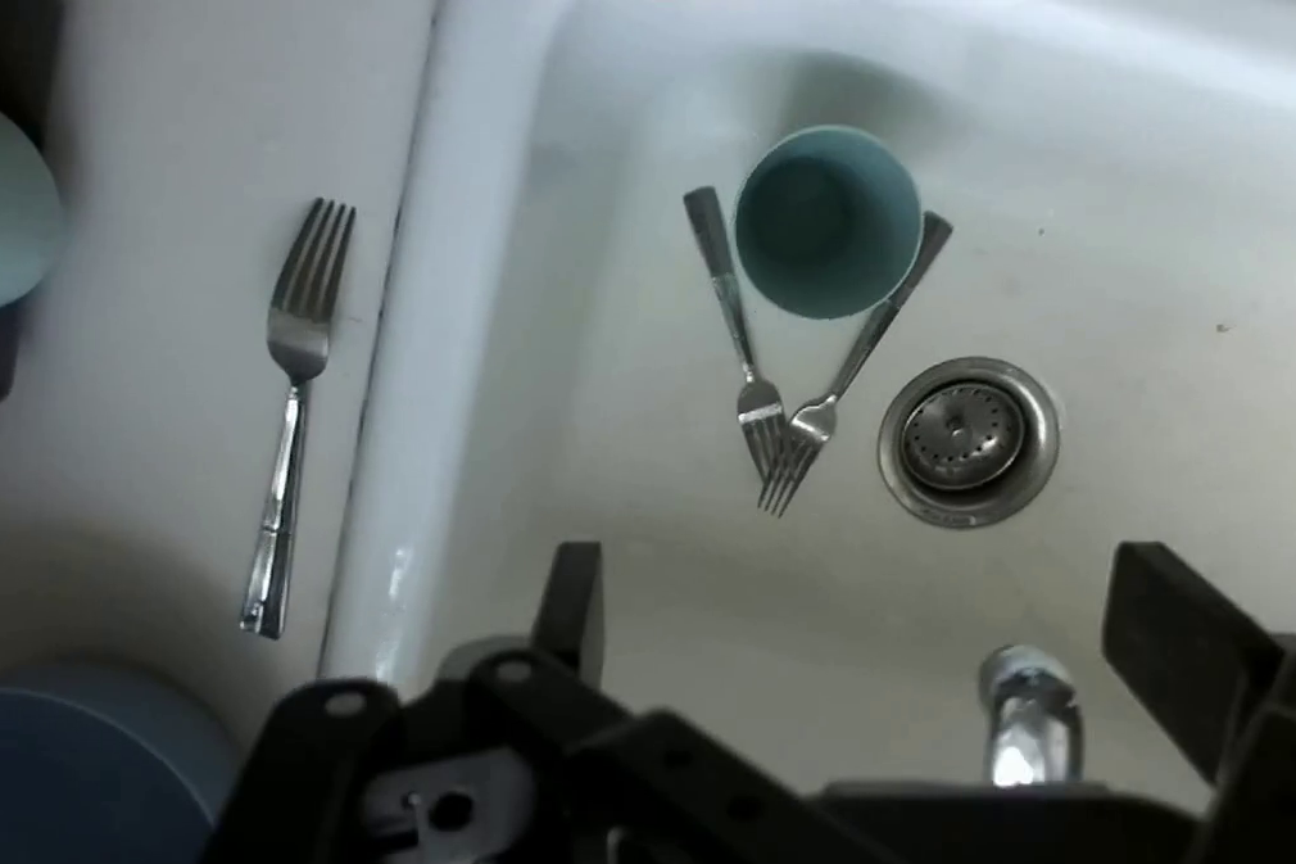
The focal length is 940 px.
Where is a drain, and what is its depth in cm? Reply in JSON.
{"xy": [966, 443], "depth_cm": 61.6}
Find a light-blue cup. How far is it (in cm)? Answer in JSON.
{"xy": [828, 221], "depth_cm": 53.5}
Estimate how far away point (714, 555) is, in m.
0.614
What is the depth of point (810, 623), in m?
0.625
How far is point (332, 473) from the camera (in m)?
0.424
